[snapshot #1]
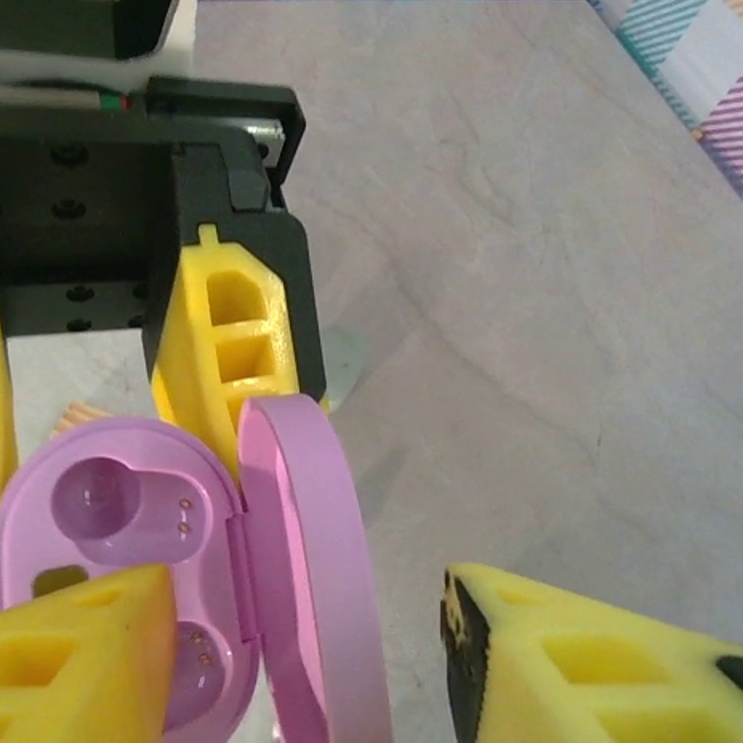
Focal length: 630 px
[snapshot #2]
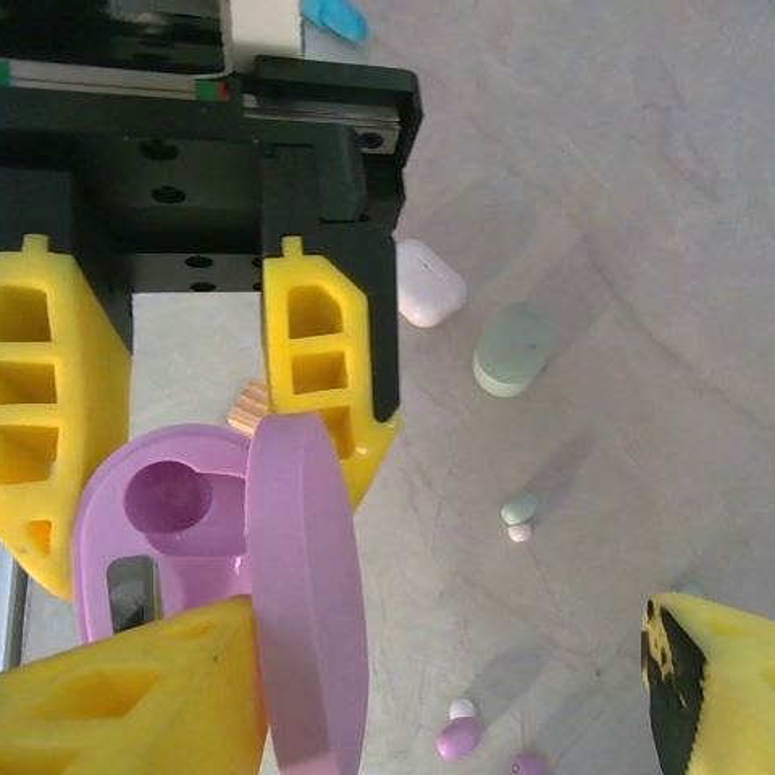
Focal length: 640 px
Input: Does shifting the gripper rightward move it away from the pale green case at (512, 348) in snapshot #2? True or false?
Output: false
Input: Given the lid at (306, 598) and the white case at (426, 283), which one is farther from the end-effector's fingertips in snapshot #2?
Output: the white case
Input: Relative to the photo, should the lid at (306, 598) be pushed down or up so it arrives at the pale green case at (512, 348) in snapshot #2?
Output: up
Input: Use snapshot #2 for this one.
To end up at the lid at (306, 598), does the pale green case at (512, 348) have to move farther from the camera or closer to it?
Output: closer
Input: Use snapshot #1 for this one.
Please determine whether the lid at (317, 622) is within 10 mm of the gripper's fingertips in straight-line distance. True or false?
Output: false
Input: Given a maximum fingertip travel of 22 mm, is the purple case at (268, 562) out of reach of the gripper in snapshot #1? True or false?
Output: false
